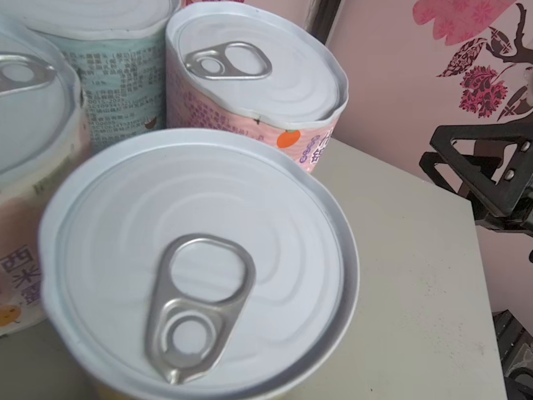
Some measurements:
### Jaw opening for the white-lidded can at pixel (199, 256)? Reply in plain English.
The white-lidded can at pixel (199, 256) measures 73 millimetres across.

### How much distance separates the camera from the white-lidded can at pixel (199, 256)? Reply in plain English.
The white-lidded can at pixel (199, 256) is at a depth of 80 millimetres.

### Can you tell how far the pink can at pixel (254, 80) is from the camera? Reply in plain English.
The camera sees the pink can at pixel (254, 80) at a depth of 126 millimetres.

